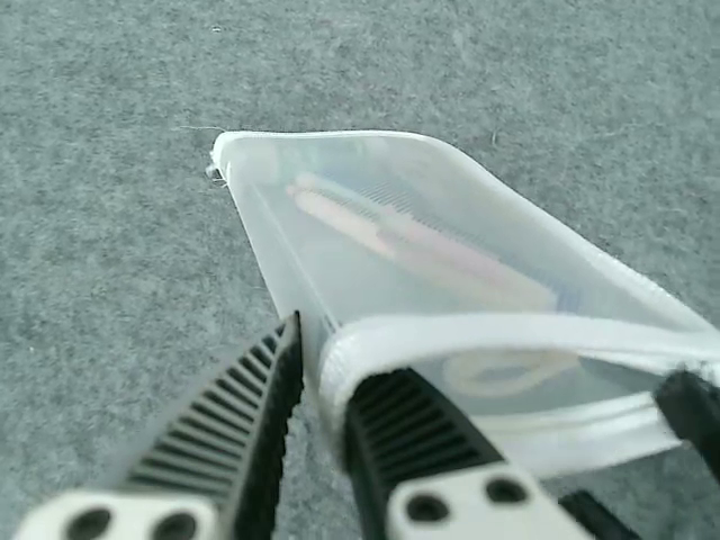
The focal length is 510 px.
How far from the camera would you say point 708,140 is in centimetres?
31.0

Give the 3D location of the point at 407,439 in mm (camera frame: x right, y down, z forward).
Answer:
(9, 29, 90)

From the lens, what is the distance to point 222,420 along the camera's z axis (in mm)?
93

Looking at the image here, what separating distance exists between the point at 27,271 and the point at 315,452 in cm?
17.3

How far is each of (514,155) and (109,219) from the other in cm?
23.1

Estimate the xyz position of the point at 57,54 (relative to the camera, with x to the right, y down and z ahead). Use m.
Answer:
(-0.176, -0.128, 0.296)

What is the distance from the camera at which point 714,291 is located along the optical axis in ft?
0.919

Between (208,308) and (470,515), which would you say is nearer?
(470,515)

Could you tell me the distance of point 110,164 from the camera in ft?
0.922

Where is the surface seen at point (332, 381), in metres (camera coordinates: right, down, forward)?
(-0.005, 0.022, 0.105)

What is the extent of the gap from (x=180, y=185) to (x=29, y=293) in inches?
3.66

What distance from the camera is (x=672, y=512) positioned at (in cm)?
25.0

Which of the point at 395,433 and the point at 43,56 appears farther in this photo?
the point at 43,56

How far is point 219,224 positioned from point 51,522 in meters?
0.219

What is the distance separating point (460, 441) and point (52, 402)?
0.756 ft

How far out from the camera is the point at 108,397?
247 mm

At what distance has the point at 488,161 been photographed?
30.0 centimetres

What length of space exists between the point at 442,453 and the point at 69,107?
11.71 inches

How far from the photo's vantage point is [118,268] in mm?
265

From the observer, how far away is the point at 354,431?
95 millimetres

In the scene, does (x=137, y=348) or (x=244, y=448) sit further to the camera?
(x=137, y=348)
